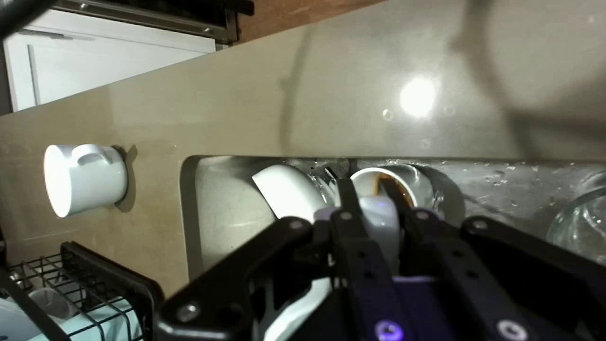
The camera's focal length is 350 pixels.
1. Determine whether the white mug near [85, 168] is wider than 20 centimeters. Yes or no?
No.
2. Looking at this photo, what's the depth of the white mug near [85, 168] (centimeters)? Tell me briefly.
Maybe 41.5 centimeters.
